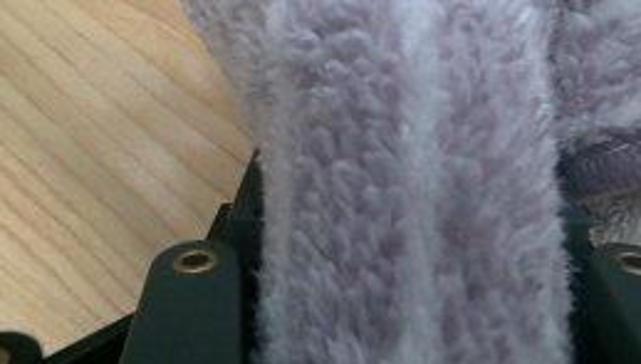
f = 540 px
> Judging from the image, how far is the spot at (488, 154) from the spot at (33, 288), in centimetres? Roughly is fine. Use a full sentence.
As the crow flies, the spot at (488, 154) to the spot at (33, 288) is 10 centimetres.
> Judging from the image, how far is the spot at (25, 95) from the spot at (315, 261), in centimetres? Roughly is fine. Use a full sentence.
As the crow flies, the spot at (25, 95) to the spot at (315, 261) is 11 centimetres.
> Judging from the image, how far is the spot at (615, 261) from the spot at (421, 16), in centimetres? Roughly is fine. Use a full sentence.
As the crow flies, the spot at (615, 261) to the spot at (421, 16) is 4 centimetres.
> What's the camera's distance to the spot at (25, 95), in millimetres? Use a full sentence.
The spot at (25, 95) appears at a camera distance of 137 millimetres.
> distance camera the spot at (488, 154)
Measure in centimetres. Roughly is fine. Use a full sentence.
The spot at (488, 154) is at a depth of 6 centimetres.
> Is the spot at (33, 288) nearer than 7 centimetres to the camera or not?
No
